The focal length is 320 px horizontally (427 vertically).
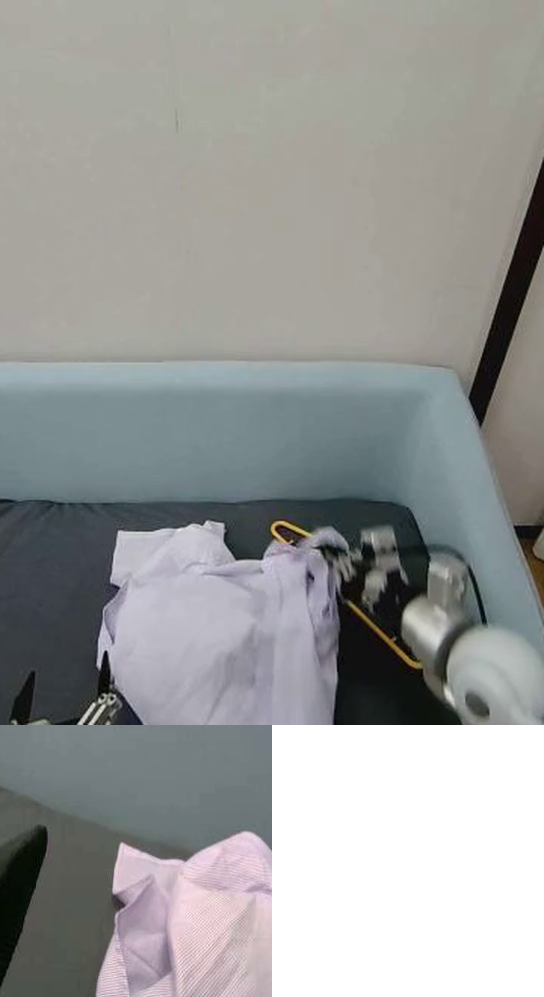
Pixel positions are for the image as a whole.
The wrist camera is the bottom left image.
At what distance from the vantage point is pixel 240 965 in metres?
0.337

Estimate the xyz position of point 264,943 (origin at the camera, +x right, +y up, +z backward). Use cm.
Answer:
(15.0, -7.1, -37.0)

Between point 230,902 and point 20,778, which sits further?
point 20,778

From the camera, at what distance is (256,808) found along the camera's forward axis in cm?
66.5

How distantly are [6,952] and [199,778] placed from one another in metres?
0.617

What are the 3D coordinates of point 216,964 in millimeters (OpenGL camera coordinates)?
(80, -77, -320)

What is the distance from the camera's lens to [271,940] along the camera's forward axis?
14.78 inches

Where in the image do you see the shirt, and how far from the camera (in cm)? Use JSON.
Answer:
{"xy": [222, 966], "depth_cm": 32.4}

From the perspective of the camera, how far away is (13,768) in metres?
0.738

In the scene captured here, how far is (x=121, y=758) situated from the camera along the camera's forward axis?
27.07 inches

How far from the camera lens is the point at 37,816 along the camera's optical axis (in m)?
0.659

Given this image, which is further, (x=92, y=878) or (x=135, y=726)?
(x=135, y=726)

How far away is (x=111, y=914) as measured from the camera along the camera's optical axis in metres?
0.461

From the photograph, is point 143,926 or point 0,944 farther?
point 143,926

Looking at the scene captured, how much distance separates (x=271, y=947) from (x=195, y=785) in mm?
365

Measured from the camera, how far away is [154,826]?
2.340ft

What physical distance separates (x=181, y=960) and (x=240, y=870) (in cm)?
16.5

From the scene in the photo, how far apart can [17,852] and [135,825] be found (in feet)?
2.032
